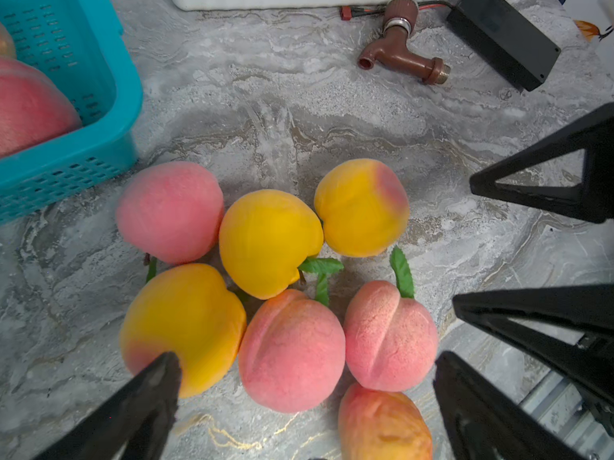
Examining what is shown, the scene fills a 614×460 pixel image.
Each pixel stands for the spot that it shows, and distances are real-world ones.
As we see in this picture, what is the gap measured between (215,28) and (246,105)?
0.294ft

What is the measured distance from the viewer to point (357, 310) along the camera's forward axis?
212 millimetres

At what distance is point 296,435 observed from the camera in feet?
0.775

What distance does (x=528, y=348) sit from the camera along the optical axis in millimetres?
131

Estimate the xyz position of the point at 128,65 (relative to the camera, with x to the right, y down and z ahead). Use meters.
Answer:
(-0.103, -0.089, 0.151)

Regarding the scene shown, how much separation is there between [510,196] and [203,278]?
0.228 m

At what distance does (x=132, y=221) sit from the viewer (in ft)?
0.590

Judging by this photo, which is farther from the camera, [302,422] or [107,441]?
[302,422]

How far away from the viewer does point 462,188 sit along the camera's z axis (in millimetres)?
302

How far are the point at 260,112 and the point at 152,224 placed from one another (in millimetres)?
155

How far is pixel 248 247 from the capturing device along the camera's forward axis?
186mm

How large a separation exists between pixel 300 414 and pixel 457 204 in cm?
25.5

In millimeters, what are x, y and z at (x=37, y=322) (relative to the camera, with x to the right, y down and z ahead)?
(-212, 67, 215)

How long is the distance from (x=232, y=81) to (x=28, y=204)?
0.196 m

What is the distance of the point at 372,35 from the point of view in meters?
0.312

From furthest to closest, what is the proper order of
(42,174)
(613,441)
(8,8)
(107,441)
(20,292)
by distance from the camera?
1. (613,441)
2. (8,8)
3. (20,292)
4. (42,174)
5. (107,441)

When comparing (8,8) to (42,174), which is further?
(8,8)

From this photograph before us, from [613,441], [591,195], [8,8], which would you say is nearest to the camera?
[591,195]

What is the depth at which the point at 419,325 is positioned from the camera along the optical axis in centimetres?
20.0

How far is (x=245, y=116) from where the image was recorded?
0.882 ft

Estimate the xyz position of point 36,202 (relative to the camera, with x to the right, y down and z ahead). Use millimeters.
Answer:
(-207, -20, 205)

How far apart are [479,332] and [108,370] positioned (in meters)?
0.341
